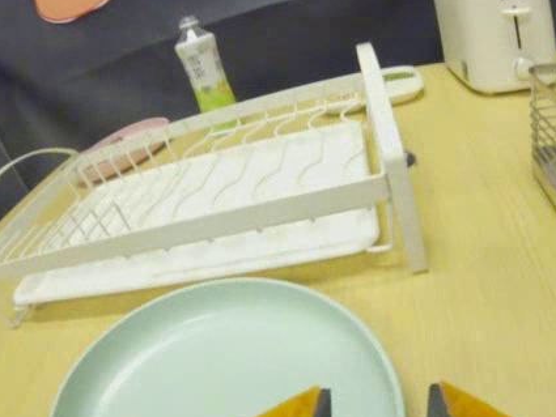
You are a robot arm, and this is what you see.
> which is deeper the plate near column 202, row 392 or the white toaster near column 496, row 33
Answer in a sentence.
The white toaster sits farther back.
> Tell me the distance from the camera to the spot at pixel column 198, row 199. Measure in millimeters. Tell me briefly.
About 416 mm from the camera.
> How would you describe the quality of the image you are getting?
Bright but slightly blurry and grainy
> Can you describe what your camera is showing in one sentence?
A white dish rack stands on a light wood-look table behind a pale green plate, with a bottle, a white toaster, a pink dish and part of a metal wire basket around it.
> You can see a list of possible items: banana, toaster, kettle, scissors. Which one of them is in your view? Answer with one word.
Toaster
